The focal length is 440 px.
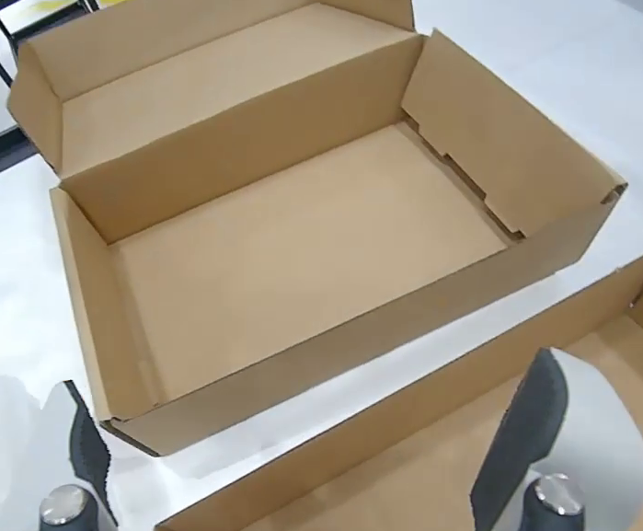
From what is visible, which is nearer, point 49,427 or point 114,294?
point 49,427

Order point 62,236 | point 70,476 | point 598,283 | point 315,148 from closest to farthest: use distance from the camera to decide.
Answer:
point 70,476 < point 598,283 < point 62,236 < point 315,148

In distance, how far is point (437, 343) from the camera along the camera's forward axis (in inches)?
11.37

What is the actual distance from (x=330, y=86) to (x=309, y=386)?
24.2cm

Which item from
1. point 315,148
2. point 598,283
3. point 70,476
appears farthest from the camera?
point 315,148

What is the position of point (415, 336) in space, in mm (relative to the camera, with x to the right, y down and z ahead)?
(62, 49, 290)

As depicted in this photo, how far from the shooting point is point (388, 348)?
0.936 feet

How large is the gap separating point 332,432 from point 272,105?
0.263 meters

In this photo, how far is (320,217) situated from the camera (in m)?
0.363

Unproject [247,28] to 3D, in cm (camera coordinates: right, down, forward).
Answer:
(-8.1, -25.4, 51.3)

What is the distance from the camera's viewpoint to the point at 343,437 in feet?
0.707

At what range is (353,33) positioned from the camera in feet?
1.343

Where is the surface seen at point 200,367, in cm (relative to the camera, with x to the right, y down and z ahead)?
(-8.4, 7.2, 29.9)

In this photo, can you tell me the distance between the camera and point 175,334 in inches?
12.51

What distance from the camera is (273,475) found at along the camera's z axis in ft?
0.681

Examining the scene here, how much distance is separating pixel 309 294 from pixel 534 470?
0.253 metres

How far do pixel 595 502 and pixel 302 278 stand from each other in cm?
26.9

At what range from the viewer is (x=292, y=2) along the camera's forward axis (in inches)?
20.69

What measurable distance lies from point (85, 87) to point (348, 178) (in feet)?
1.034

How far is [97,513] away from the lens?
0.258ft

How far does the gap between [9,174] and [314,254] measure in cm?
37.1

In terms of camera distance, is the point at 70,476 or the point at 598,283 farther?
the point at 598,283

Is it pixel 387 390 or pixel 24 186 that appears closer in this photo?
pixel 387 390
